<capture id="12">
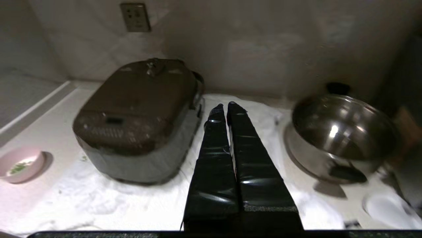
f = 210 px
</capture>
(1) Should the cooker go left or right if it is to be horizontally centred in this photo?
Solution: right
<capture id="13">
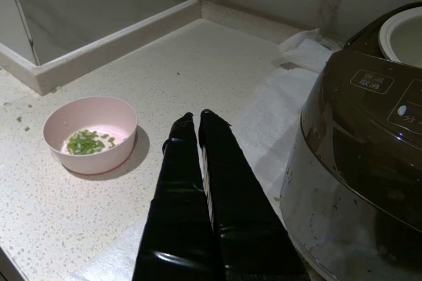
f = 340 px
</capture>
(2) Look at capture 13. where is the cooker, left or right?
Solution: right
